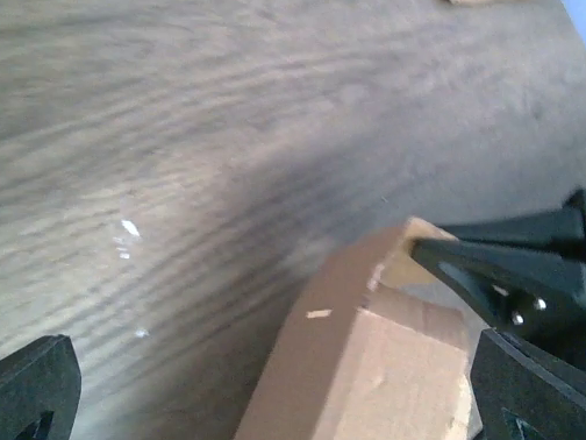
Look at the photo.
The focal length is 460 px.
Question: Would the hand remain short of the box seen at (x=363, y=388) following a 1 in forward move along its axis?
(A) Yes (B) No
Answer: (A)

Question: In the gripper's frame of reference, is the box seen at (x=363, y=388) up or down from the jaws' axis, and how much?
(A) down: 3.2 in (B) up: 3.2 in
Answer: (A)

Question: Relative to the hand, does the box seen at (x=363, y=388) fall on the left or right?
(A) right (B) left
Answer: (A)

